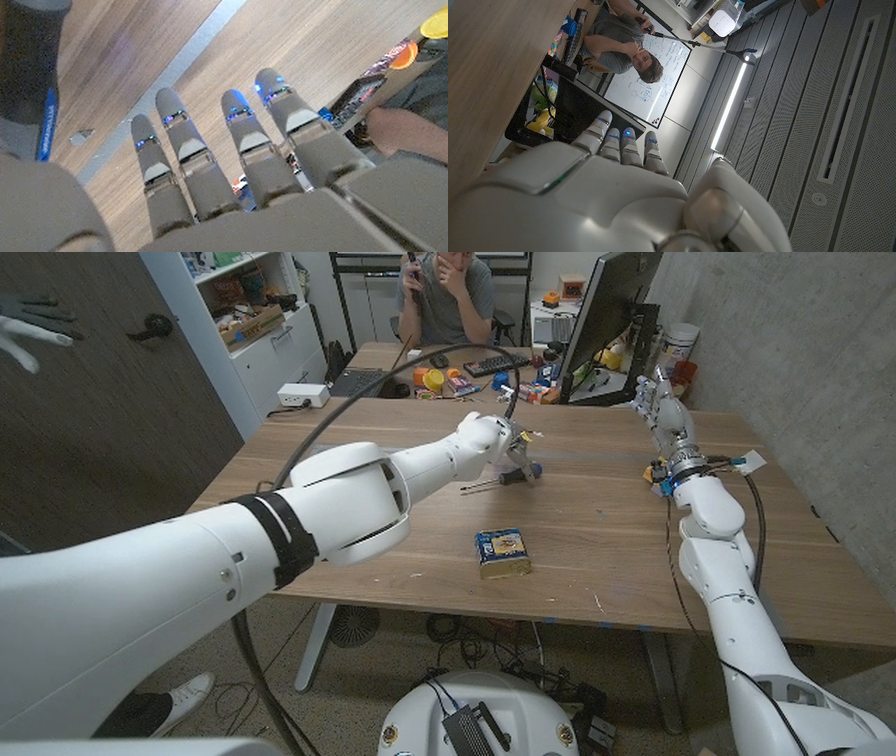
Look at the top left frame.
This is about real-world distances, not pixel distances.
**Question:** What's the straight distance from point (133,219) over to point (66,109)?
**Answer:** About 17.2 cm

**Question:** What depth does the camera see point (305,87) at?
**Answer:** About 30.5 cm

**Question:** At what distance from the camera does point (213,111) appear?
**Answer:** About 24.3 cm

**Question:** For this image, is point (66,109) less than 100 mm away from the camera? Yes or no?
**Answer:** No

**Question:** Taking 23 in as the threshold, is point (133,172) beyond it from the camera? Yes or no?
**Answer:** No

